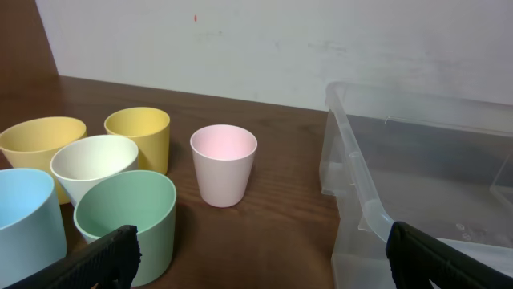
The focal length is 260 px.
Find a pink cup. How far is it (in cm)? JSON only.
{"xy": [223, 144], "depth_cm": 34.2}
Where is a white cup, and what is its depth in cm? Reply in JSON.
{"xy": [100, 156], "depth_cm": 29.1}
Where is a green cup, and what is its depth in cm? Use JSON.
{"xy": [131, 199], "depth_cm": 25.4}
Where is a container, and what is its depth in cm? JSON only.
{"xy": [415, 168], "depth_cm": 42.1}
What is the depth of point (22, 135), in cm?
29.3
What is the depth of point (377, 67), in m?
0.546
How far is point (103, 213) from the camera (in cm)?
23.8
